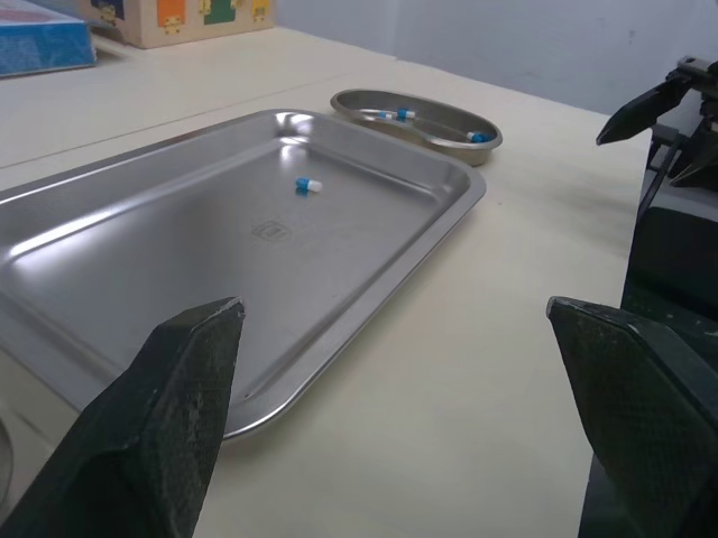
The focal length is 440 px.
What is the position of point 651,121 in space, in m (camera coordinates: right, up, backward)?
(0.233, 0.119, -0.351)

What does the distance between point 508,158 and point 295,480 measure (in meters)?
0.379

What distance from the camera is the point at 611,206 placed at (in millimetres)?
390

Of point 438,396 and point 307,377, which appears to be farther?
point 438,396

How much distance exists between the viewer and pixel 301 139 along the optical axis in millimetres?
400

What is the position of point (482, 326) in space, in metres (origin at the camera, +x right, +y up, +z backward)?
(0.067, -0.031, -0.242)

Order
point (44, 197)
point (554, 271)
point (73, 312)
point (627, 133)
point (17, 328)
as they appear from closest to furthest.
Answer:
point (17, 328) → point (73, 312) → point (44, 197) → point (554, 271) → point (627, 133)

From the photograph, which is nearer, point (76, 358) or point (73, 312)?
point (76, 358)

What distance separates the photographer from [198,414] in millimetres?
72

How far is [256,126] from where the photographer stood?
0.376 metres

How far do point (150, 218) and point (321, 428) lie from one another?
0.178m

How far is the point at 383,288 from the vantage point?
22.1 cm

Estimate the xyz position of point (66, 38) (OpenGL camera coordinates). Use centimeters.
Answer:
(-30.9, 24.4, -46.0)

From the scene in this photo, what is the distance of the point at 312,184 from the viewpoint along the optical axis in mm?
330

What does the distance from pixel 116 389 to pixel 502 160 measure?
1.404 feet

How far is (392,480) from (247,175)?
0.251 meters

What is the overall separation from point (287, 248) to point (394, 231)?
0.076m

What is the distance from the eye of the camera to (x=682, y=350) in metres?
0.068

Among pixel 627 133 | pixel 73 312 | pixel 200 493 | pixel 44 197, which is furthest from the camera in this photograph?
pixel 627 133

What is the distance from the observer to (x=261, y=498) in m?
0.155

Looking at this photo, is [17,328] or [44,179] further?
[44,179]

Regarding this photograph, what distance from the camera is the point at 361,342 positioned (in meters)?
0.220

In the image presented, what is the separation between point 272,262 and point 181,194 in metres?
0.098
